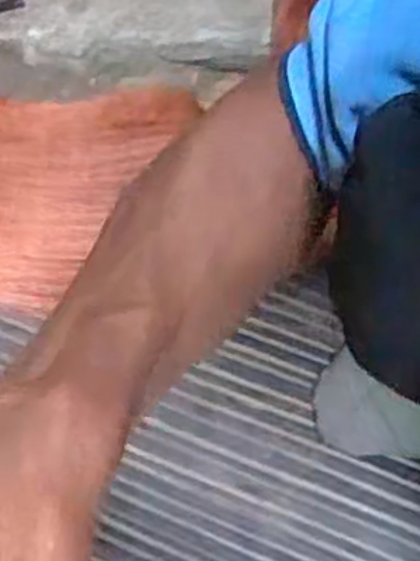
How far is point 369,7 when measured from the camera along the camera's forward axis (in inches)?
14.27

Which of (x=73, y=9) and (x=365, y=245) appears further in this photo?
(x=73, y=9)

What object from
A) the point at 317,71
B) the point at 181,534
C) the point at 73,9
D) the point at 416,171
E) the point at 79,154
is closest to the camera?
the point at 416,171

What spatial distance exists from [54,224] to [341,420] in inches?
10.72

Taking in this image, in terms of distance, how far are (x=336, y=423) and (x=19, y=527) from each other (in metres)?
0.446

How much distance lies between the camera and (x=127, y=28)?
1169 millimetres

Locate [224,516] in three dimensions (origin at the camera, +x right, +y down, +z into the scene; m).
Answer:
(0.011, 0.163, 0.665)

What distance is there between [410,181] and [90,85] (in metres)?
0.865

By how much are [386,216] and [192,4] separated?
916mm

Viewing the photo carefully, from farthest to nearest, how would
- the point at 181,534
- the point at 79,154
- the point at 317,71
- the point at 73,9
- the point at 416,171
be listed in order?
the point at 73,9 → the point at 79,154 → the point at 181,534 → the point at 317,71 → the point at 416,171

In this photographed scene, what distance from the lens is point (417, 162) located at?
0.328 meters

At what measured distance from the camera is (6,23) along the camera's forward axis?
1146 mm

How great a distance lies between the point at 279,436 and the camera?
681 mm

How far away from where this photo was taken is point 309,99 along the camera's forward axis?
38.2 cm

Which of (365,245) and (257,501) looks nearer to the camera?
(365,245)

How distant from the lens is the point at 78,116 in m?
0.749

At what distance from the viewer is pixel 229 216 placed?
0.364 m

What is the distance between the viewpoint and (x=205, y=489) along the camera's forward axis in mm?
673

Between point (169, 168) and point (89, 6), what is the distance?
87.0cm

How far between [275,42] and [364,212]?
2.799 feet

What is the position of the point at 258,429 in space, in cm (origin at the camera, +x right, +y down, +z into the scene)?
(3.6, 10.7, 68.6)

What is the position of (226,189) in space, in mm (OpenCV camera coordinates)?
(7, -37, 372)

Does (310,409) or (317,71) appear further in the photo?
(310,409)
